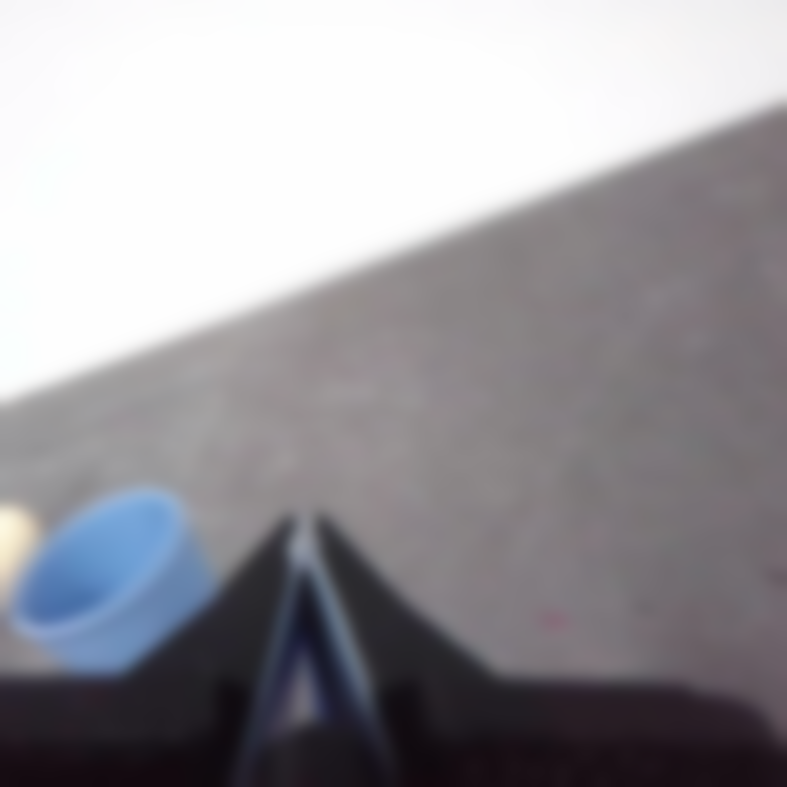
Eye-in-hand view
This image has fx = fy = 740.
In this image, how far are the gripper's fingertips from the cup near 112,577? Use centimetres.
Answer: approximately 25.1 cm
